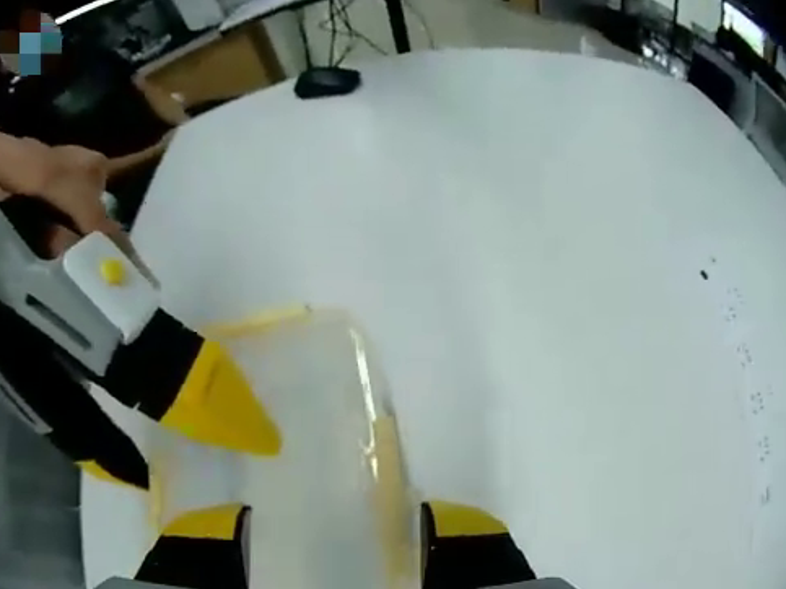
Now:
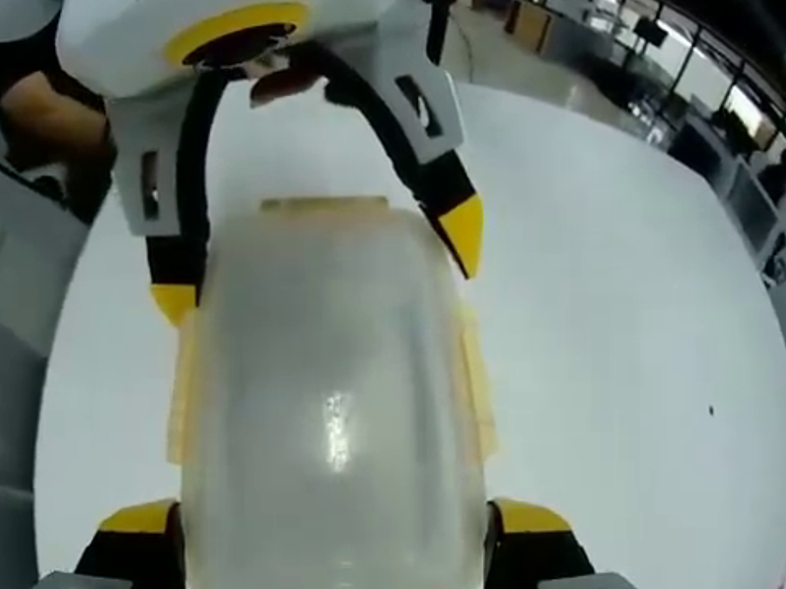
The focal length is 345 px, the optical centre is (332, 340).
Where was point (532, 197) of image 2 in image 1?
[463, 124]
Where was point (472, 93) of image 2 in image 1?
[422, 60]
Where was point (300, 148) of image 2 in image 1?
[273, 138]
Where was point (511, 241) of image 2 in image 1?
[436, 159]
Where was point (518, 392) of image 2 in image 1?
[436, 261]
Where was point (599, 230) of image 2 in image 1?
[537, 135]
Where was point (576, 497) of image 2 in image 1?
[513, 345]
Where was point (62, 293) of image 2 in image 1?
hidden
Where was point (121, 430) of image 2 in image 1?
hidden
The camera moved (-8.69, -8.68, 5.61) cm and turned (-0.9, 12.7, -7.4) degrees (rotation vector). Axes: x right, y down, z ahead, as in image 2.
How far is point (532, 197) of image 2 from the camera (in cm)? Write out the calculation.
Same point in image 1: (463, 124)
Lens distortion: too large to triangulate
Depth ≈ 26.4 cm
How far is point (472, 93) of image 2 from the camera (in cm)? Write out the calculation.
Same point in image 1: (422, 60)
Lens distortion: too large to triangulate
Depth ≈ 35.8 cm
